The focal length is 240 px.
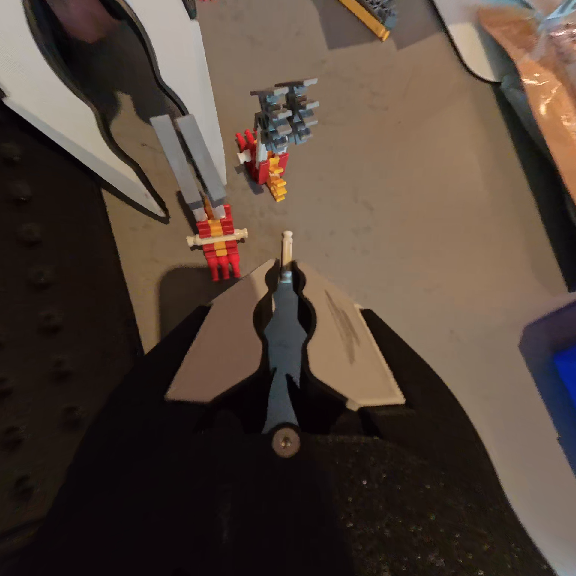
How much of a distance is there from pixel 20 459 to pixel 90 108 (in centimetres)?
15.0

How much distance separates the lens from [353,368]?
0.236ft

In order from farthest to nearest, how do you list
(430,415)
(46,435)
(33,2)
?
1. (46,435)
2. (33,2)
3. (430,415)

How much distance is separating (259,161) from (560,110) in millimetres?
238

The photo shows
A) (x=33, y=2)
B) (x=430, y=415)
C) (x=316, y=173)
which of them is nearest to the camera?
(x=430, y=415)

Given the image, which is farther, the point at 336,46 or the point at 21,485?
the point at 336,46

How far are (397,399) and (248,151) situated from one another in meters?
0.147

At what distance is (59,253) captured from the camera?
117 millimetres

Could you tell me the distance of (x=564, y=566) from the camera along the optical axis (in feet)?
0.500

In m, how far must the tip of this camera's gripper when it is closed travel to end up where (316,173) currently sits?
0.070

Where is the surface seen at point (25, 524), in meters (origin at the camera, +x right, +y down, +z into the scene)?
(-0.109, 0.099, 0.101)

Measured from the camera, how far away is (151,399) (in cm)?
6.3

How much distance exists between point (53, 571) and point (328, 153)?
0.673ft

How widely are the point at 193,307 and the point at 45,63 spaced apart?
0.113 metres

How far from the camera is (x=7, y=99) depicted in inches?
3.45

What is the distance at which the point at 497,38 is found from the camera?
197 mm

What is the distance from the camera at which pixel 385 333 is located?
8.5 centimetres

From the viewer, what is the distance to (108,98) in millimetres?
154

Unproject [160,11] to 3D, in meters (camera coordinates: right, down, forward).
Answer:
(-0.048, -0.104, 0.091)

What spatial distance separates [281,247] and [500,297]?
0.538 ft

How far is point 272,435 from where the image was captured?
0.053 m

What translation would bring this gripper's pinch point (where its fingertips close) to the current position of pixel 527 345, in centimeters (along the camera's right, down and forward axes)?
(17.2, 5.6, 2.1)

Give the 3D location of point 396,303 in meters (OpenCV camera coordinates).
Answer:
(0.073, 0.010, 0.164)

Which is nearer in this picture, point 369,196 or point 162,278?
point 162,278

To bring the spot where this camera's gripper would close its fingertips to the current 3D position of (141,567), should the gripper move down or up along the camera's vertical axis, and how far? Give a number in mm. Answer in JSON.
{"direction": "down", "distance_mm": 57}

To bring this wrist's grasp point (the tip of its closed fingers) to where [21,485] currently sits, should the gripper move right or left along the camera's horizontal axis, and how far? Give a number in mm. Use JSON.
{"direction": "left", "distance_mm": 113}

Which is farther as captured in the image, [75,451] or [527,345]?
[527,345]
